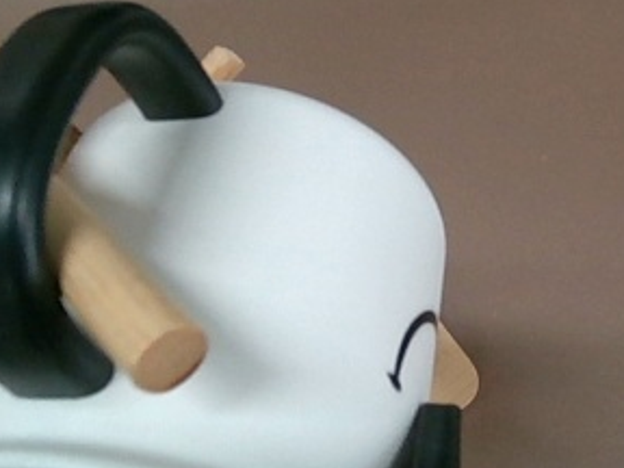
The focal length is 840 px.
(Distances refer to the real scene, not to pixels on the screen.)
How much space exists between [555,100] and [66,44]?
392 millimetres

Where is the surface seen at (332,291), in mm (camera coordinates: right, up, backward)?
(4, -9, -141)

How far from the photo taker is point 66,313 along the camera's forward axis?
0.370 feet

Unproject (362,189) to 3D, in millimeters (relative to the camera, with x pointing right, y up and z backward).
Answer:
(10, 8, -156)

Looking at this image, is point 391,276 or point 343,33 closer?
point 391,276

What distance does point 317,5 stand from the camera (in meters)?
0.501

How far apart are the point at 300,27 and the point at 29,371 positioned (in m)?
0.411

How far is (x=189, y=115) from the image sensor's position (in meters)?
0.153

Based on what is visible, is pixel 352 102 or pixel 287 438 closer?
pixel 287 438

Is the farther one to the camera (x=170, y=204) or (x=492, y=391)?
(x=492, y=391)

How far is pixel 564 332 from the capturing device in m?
0.429

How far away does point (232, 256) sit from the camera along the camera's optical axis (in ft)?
0.449

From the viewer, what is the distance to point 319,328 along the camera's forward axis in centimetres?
13.6

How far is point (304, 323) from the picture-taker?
135 mm

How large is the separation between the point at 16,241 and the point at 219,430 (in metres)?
0.039

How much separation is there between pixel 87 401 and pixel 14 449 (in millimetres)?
11

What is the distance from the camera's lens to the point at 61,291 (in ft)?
0.368

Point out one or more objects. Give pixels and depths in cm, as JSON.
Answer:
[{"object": "wooden peg", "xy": [109, 300], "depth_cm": 11.0}, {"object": "black handle", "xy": [22, 202], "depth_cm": 10.3}]
